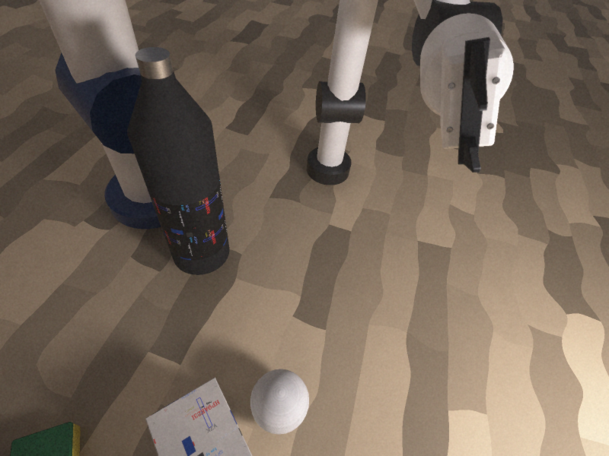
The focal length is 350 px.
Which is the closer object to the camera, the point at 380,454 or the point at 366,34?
the point at 380,454

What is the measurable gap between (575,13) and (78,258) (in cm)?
198.8

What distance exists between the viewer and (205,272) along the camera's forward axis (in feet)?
1.749

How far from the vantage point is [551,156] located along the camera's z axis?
31.72 inches

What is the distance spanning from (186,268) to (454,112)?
0.414 meters

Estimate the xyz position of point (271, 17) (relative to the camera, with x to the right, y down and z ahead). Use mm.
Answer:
(-112, -711, 1183)

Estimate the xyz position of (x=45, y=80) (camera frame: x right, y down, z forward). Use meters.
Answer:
(-0.613, -0.349, 0.831)

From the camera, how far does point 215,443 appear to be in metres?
0.337

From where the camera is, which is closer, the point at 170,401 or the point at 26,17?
the point at 170,401

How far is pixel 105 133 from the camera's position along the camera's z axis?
16.96 inches

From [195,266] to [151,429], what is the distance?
22.4 centimetres

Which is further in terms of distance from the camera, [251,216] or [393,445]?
[251,216]

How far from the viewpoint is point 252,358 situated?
461mm

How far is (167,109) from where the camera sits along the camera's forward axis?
341 mm

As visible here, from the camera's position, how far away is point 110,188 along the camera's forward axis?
58.5cm

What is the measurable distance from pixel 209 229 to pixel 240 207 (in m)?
0.164

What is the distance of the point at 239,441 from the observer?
0.339 m
